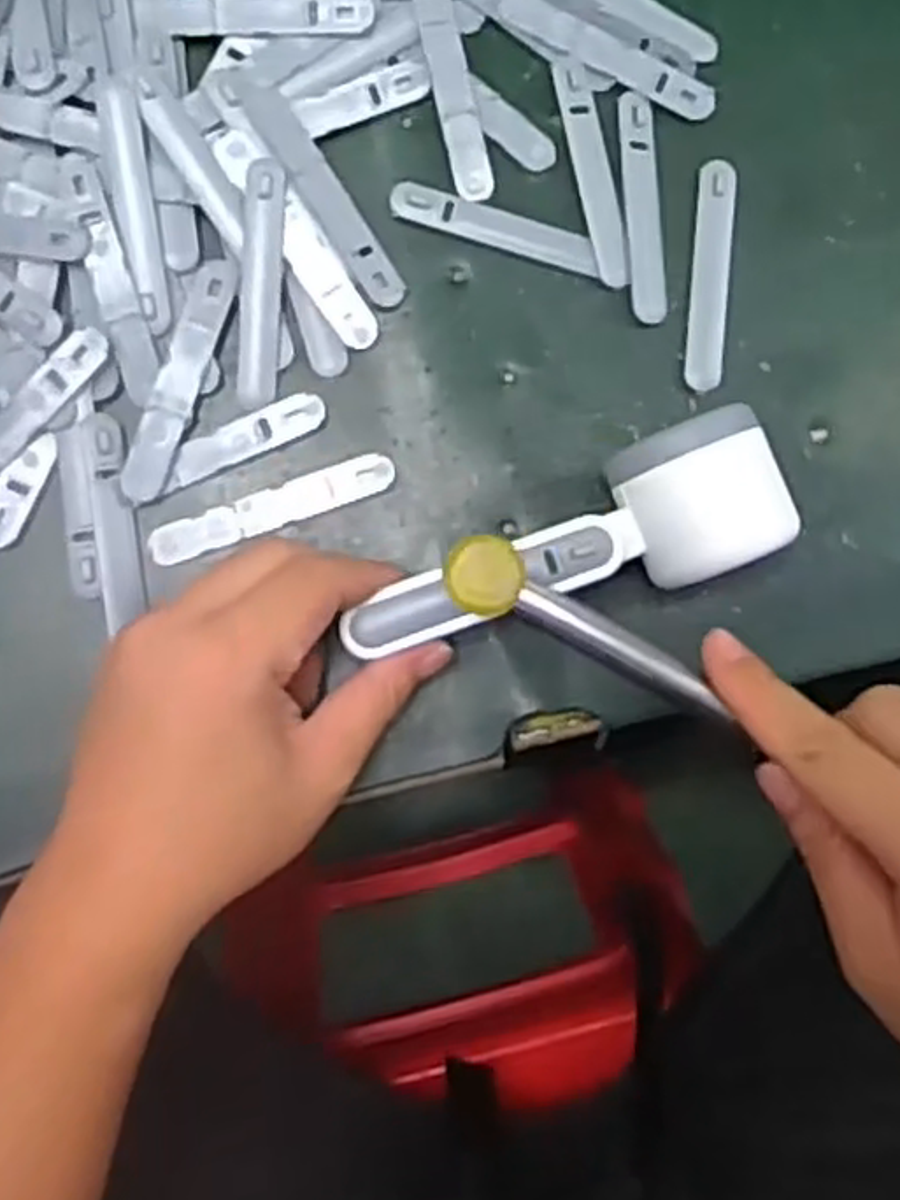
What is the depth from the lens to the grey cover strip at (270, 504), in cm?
43.8
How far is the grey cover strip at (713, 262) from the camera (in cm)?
46.1
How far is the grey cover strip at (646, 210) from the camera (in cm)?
46.4
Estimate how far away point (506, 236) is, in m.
0.456
